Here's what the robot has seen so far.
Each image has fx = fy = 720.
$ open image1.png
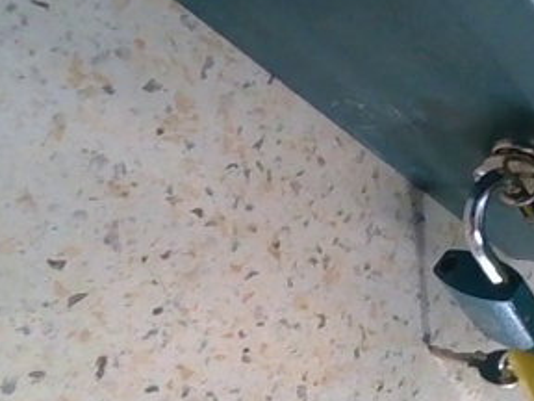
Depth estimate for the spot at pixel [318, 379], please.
The depth of the spot at pixel [318, 379] is 17.9cm.
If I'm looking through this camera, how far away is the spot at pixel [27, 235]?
The z-distance from the camera to the spot at pixel [27, 235] is 12.9cm.
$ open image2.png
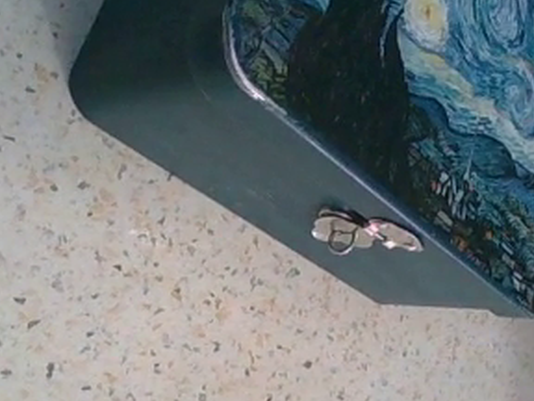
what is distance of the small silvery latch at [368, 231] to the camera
The distance between the lens and the small silvery latch at [368, 231] is 22.0cm.
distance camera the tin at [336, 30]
From the lens, the tin at [336, 30] is about 18.8cm away.
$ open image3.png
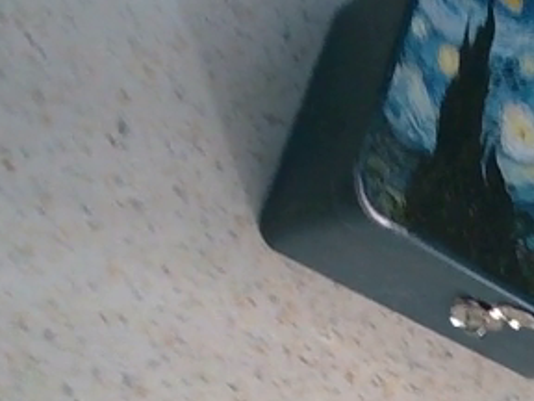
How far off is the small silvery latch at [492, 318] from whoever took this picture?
The camera sees the small silvery latch at [492, 318] at a depth of 26.5cm.
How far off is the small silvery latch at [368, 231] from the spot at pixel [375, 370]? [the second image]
The small silvery latch at [368, 231] lies at a distance from the spot at pixel [375, 370] of about 10.9cm.
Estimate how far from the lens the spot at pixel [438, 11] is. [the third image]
The distance from the camera to the spot at pixel [438, 11] is 25.3cm.
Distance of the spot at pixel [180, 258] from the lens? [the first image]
The image puts the spot at pixel [180, 258] at a depth of 15.0cm.
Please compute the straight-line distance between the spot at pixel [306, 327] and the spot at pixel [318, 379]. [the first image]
The spot at pixel [306, 327] and the spot at pixel [318, 379] sit about 1.5cm from each other.
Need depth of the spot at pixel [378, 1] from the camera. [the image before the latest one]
The spot at pixel [378, 1] is at a depth of 20.0cm.
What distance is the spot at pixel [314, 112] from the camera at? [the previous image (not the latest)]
The distance from the camera to the spot at pixel [314, 112] is 18.1cm.
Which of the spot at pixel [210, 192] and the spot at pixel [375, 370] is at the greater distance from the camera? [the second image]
Of the two, the spot at pixel [210, 192] and the spot at pixel [375, 370], the farther is the spot at pixel [375, 370].
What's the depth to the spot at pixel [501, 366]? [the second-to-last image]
The spot at pixel [501, 366] lies at roughly 38.0cm from the camera.
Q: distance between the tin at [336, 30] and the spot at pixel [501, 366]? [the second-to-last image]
The straight-line distance between the tin at [336, 30] and the spot at pixel [501, 366] is 25.9cm.
